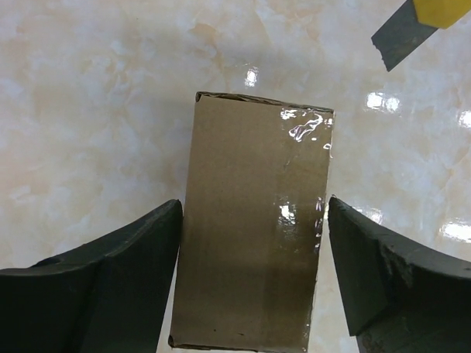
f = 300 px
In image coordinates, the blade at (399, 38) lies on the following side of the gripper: right.
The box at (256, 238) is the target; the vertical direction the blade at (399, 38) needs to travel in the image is down.
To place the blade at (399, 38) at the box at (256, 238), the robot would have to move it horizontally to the left in the image.
